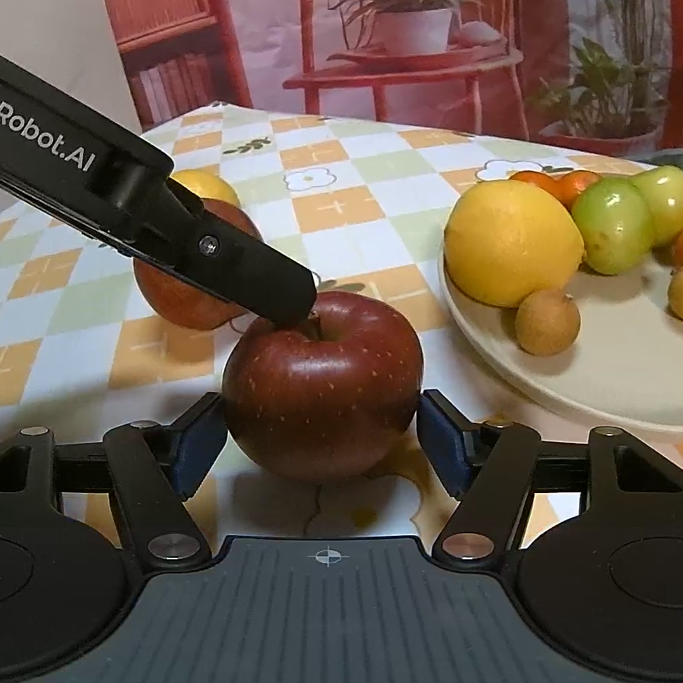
- Suppose the lemon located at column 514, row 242 and the red apple located at column 320, row 396 swapped positions. From the camera's view, which side of the lemon would the red apple located at column 320, row 396 sit on, right or left?
1. right 2. left
- 1
- Assuming grippers parked at each side edge of the image and the closer one picks things up, will the right gripper pick up the dark apple located at column 179, row 302?
1. no 2. yes
- 1
- To make the red apple located at column 320, row 396 bump the lemon by a sideways shove, should the shove go rightward or leftward, as the camera sees it?
1. rightward 2. leftward
- 1
- Would it be wrong to say the part of the plate located at column 640, row 369 is in the left half of the picture?
1. yes 2. no
- 1
- If the photo were flipped upside down, which of the red apple located at column 320, row 396 or the lemon would end up nearer the bottom edge?
1. the lemon 2. the red apple
- 1
- Which half of the picture (right or left) would you mask so that the part of the plate located at column 640, row 369 stays visible?
1. right 2. left
- 2
